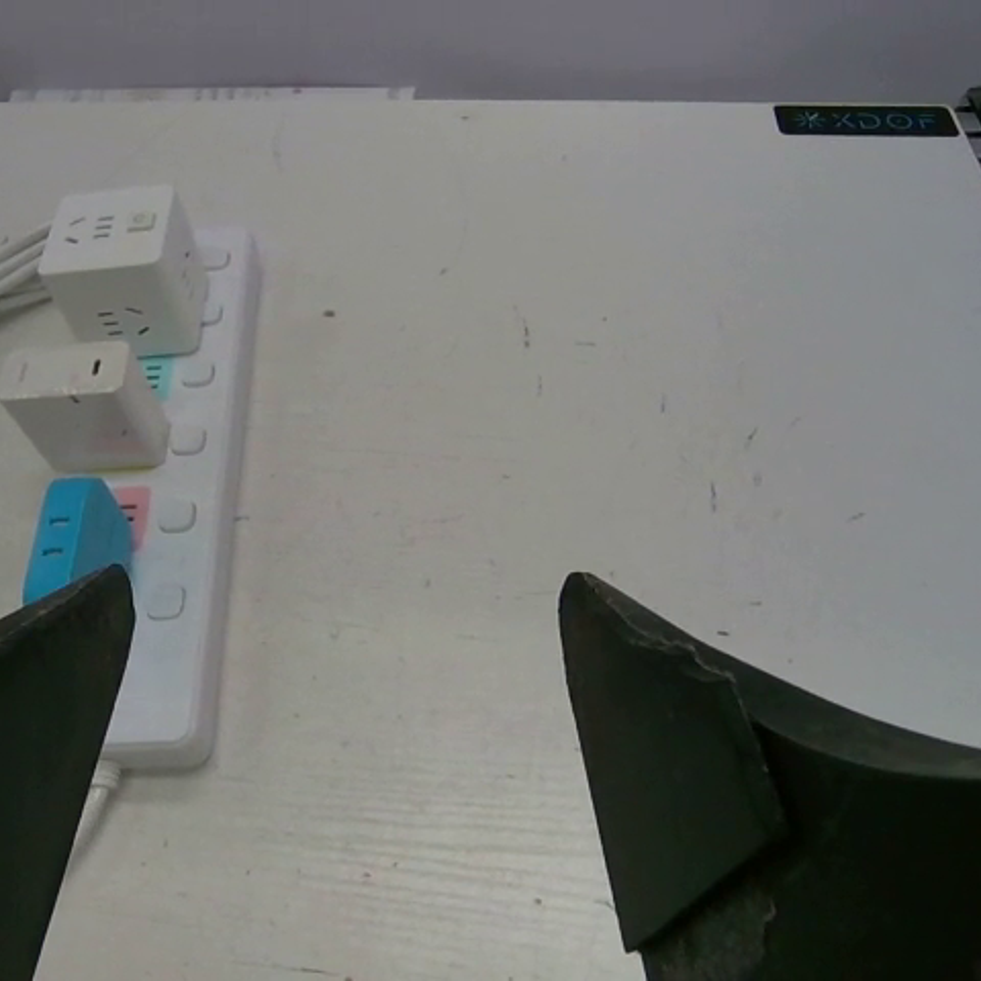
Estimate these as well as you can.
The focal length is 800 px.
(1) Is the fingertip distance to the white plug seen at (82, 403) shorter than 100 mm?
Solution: No
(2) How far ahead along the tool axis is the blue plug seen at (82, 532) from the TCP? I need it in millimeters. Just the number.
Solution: 93
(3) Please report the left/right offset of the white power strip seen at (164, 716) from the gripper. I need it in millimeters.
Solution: left 75
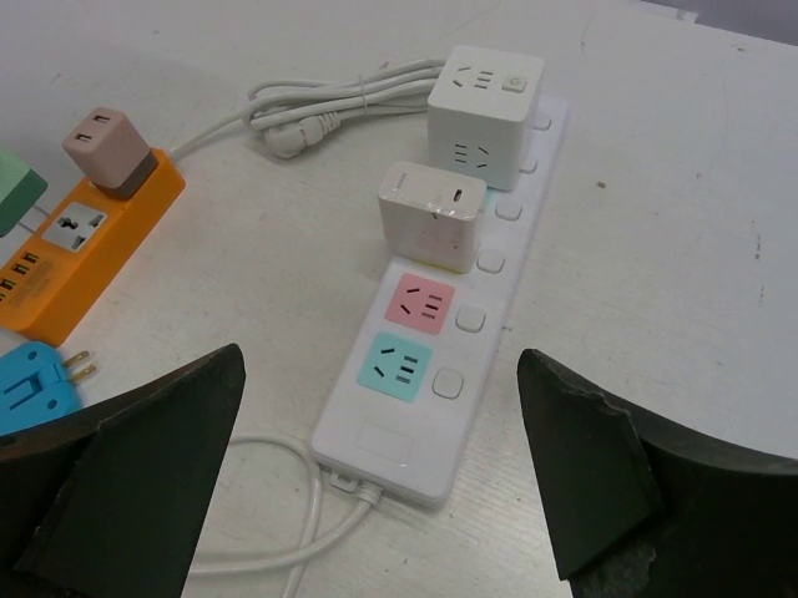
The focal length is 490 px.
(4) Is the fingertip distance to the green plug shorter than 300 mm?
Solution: Yes
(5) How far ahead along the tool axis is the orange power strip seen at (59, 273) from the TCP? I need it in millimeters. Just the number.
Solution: 133
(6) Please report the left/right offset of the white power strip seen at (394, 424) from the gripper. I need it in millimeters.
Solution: right 4
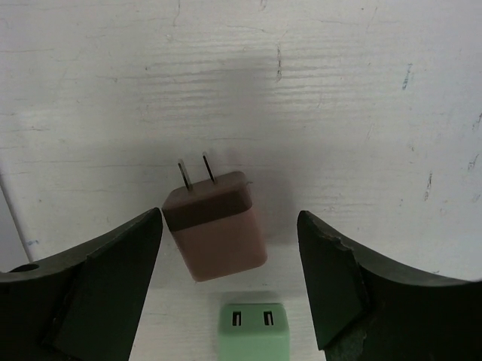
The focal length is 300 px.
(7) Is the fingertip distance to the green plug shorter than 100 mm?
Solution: Yes
